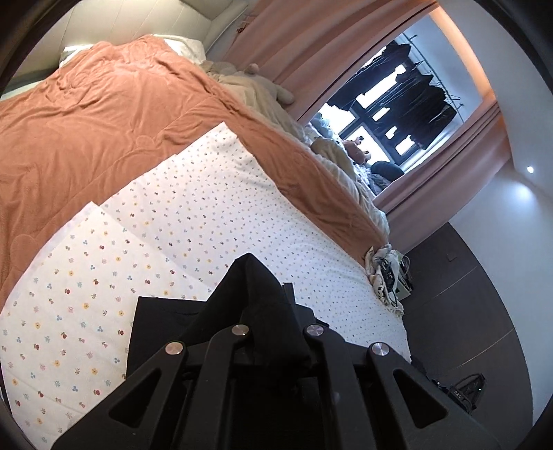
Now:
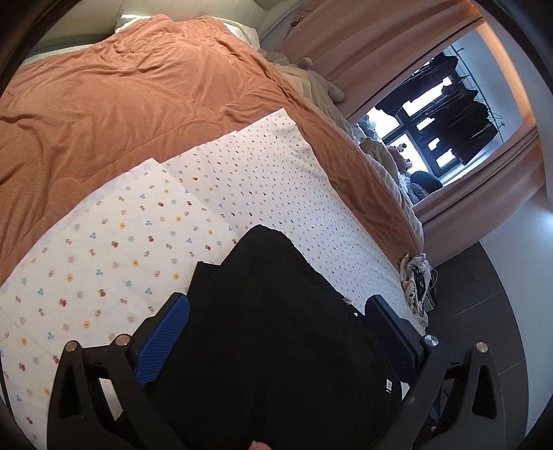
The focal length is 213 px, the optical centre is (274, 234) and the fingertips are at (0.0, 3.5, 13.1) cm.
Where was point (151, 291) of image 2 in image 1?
[102, 329]
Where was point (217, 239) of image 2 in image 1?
[156, 272]
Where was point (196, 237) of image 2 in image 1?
[135, 274]
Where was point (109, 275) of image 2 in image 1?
[67, 319]
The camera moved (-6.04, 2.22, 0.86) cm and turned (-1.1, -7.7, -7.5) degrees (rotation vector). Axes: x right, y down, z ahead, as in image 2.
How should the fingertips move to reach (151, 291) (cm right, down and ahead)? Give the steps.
Match in image 1: (102, 329)
Lens distortion: too large to triangulate
Depth ~ 18.4 cm
Right of the camera ~ -12.4 cm
Down from the camera ~ 5.7 cm
Offset = (right, down, depth) - fingertips = (-12.4, 5.7, 18.4) - (0.0, 3.5, 13.1) = (-12.4, 2.2, 5.3) cm
Between the fingers? no
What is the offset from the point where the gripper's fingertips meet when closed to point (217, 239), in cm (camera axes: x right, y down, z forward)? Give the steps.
Match in image 1: (156, 272)
Lens distortion: too large to triangulate
Depth ~ 28.2 cm
Right of the camera ~ -7.7 cm
Down from the camera ~ 0.6 cm
Offset = (right, down, depth) - fingertips = (-7.7, 0.6, 28.2) - (0.0, 3.5, 13.1) = (-7.7, -2.9, 15.1) cm
Between the fingers? no
